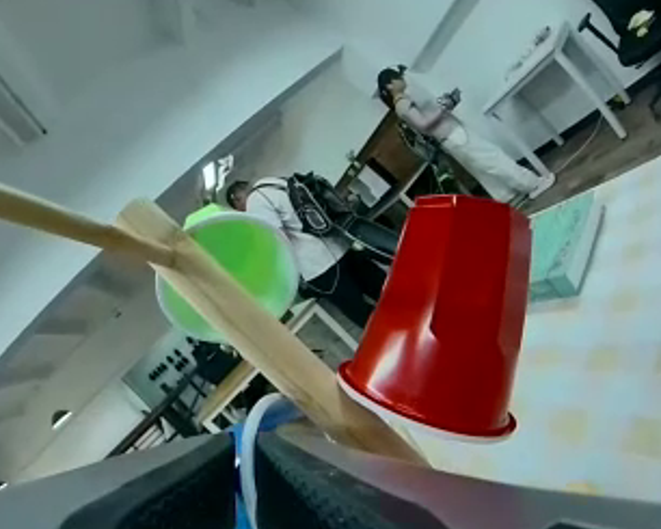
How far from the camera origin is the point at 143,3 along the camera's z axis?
6.843 ft

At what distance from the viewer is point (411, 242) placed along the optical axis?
12.8 centimetres

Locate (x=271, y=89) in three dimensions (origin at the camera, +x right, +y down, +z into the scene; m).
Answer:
(-0.490, -1.650, 2.843)

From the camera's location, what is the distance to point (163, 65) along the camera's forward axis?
8.173 feet

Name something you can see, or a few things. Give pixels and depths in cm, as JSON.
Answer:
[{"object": "slanting branch", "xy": [178, 279], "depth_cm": 12.2}, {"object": "red cup", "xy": [450, 316], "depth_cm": 11.2}]

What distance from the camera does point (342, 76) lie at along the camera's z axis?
353.7 cm

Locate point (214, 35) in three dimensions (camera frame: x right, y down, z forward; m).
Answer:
(-1.020, -2.316, 2.746)

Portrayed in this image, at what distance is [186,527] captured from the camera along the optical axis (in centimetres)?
6.3

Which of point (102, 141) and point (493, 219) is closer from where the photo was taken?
point (493, 219)

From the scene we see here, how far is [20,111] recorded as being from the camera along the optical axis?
1.67 metres

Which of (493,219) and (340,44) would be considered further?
(340,44)

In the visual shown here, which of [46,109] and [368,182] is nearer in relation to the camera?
[46,109]

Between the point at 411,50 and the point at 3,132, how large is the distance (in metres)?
3.74

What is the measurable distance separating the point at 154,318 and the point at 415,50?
175.88 inches

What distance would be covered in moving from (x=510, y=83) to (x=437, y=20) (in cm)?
85.5

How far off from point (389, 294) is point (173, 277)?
86 mm

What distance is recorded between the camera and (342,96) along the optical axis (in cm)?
372.3

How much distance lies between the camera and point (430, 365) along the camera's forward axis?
109 millimetres
